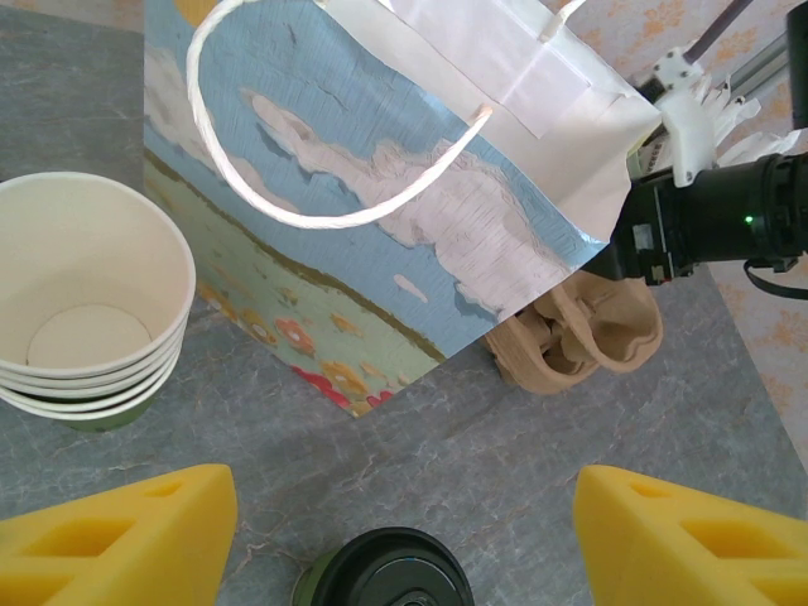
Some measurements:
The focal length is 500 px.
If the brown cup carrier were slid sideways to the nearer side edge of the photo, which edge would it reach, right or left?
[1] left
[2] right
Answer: [2]
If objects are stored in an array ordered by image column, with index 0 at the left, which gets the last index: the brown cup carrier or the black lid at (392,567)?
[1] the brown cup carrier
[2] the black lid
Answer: [1]
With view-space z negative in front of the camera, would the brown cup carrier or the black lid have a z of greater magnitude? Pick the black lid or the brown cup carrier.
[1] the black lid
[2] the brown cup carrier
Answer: [2]
